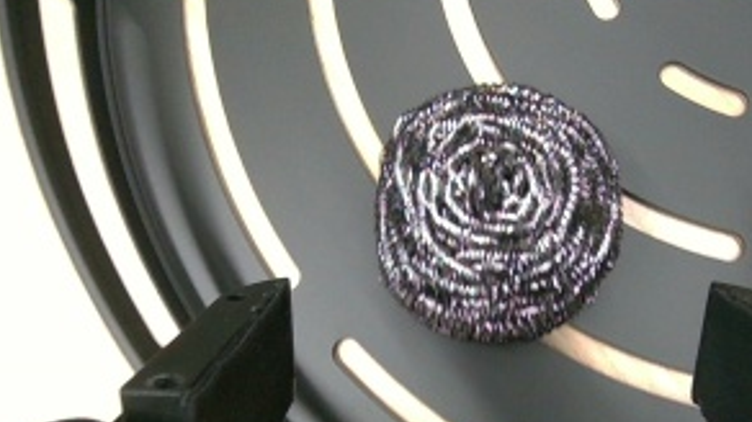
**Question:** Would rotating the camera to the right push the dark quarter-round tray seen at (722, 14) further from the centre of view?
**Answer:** no

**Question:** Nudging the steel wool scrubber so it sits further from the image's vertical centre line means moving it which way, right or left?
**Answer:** right

